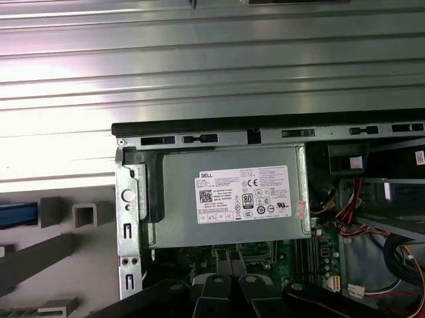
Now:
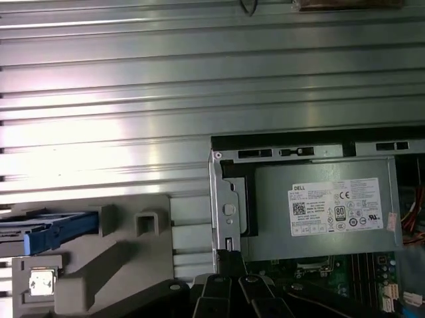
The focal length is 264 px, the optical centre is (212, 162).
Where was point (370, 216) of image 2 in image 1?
[278, 204]
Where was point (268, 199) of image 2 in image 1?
[174, 187]
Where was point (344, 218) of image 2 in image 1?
[251, 206]
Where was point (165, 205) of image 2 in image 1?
[112, 198]
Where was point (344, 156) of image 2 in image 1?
[249, 143]
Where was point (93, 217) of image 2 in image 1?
[32, 208]
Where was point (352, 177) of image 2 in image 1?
[259, 164]
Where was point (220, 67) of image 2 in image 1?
[169, 60]
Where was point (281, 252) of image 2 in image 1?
[187, 239]
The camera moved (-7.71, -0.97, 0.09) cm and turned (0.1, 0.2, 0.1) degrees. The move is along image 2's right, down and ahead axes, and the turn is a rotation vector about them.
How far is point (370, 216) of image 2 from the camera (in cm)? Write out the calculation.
In image 1: (278, 204)
Lens distortion: small
Corrected for the turn = (278, 204) rotated by (-0.1, -0.2, -0.1) degrees = (277, 204)
Disparity in x = 277 - 370 = -93 px
Pixels from centre = 277 - 212 = 65 px
Depth = (focal length × move right - pixels from centre × move ahead) / disparity = (264 × (-7.71) - 65 × 0.09) / (-93) = (-2035.44 - 5.85) / (-93) = -2041.29 / (-93) = 21.9 cm
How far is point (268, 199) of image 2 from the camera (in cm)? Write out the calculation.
In image 1: (174, 187)
Lens distortion: small
Corrected for the turn = (174, 187) rotated by (-0.1, -0.2, -0.1) degrees = (173, 188)
Disparity in x = 173 - 268 = -95 px
Pixels from centre = 173 - 212 = -39 px
Depth = (focal length × move right - pixels from centre × move ahead) / disparity = (264 × (-7.71) - (-39) × 0.09) / (-95) = (-2035.44 - (-3.51)) / (-95) = -2031.93 / (-95) = 21.4 cm
